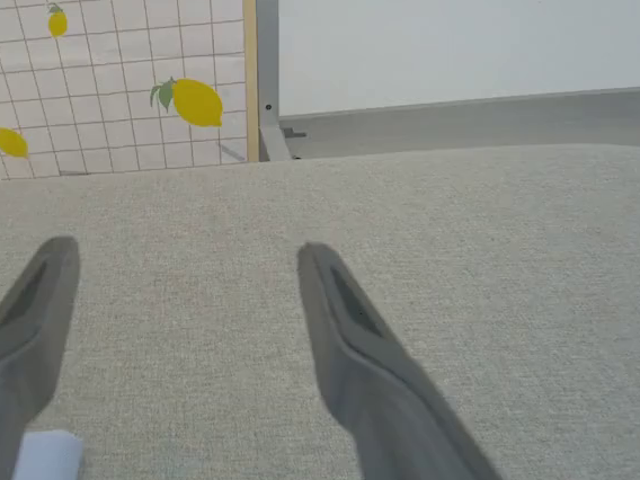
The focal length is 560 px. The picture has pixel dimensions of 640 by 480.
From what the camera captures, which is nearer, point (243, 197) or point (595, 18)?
point (243, 197)

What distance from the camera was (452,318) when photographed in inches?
12.18

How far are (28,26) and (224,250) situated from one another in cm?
62.4

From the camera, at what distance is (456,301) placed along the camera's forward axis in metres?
0.319

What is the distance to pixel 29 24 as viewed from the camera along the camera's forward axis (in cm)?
72.4

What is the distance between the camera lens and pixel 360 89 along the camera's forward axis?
109.2 cm

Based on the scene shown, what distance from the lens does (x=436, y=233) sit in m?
0.367

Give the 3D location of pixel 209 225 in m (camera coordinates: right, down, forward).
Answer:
(-0.071, -0.008, 0.357)

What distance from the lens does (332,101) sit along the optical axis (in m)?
1.098

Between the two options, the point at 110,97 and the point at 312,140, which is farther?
the point at 312,140

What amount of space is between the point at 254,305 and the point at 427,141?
859 millimetres

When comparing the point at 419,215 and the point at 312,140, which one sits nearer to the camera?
the point at 419,215

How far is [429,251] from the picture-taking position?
35.3cm

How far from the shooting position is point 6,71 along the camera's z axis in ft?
2.492

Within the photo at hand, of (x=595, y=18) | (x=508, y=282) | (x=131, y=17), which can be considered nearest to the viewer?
(x=508, y=282)

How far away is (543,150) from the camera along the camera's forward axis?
48.7 centimetres

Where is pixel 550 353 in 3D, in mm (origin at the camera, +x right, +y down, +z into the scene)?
(104, 53, 300)

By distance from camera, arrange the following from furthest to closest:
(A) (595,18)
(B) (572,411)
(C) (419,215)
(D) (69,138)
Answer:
(A) (595,18)
(D) (69,138)
(C) (419,215)
(B) (572,411)

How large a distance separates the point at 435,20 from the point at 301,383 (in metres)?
0.922

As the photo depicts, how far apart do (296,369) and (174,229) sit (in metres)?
0.131

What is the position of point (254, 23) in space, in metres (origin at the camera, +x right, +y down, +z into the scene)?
(-0.092, -0.317, 0.799)

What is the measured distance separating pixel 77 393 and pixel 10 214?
0.173 meters

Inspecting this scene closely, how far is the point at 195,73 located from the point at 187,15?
3.57 inches
